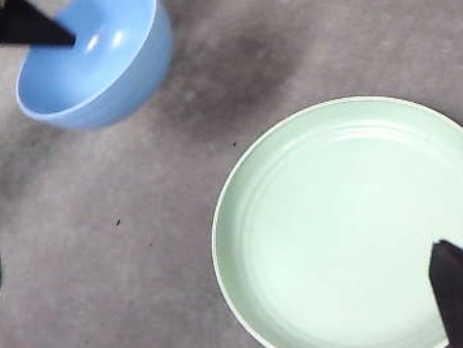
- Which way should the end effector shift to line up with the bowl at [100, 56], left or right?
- left
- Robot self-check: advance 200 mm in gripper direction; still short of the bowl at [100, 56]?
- yes
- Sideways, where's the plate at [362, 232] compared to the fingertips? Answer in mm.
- 101 mm to the right
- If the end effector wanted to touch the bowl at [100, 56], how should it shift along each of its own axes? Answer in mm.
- 99 mm to the left, 61 mm down, 391 mm forward
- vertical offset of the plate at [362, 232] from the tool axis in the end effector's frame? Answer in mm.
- 147 mm down
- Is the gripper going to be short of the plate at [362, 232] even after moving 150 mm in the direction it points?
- yes
